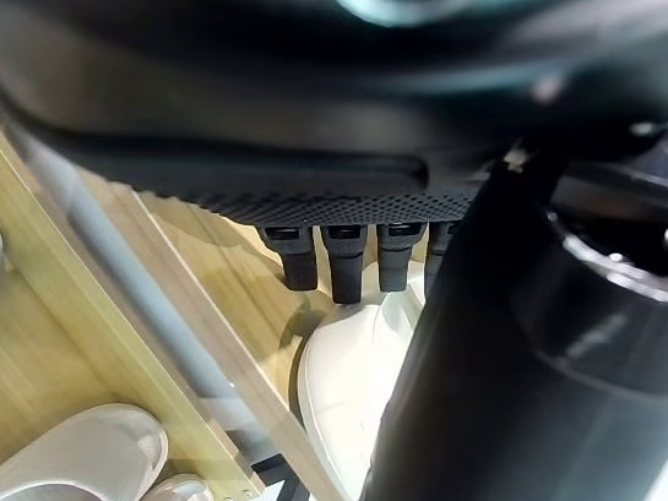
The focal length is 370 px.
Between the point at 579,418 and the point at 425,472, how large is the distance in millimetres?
27

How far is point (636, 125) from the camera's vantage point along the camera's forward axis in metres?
0.05

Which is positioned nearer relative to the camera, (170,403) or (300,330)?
(300,330)

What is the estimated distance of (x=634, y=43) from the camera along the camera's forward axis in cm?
4.1

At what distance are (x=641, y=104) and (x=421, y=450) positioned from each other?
0.204 ft

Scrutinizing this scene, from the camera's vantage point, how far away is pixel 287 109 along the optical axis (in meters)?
0.05

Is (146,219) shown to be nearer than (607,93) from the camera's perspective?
No

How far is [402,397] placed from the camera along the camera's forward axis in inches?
2.66

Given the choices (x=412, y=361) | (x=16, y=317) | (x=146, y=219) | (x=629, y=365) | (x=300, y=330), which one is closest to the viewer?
(x=629, y=365)

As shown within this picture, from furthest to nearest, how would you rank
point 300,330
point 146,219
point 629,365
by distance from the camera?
point 300,330, point 146,219, point 629,365

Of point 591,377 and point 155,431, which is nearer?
point 591,377

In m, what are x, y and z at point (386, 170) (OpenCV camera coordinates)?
(0.009, -0.013, 0.061)

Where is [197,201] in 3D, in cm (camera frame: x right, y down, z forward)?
(-2.6, -0.9, 7.4)

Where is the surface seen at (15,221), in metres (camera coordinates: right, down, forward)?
(-0.315, -0.028, 0.402)

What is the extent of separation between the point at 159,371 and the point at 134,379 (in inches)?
1.15

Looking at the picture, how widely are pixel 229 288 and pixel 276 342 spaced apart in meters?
0.03

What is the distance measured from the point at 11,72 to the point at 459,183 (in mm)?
65

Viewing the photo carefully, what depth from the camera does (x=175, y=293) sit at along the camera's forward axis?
13.5cm

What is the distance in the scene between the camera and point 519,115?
50 mm

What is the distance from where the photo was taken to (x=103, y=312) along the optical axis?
0.42 metres

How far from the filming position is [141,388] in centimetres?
43.7

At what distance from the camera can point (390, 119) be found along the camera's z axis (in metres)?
0.05

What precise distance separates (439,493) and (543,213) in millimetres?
48
